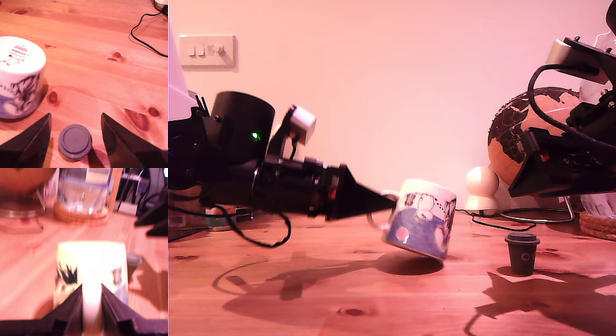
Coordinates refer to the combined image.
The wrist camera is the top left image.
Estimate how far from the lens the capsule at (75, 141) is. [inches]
7
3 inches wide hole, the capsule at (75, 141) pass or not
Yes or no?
Yes
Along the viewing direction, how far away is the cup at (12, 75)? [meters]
0.18
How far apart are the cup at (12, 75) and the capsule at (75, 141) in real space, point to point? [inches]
4
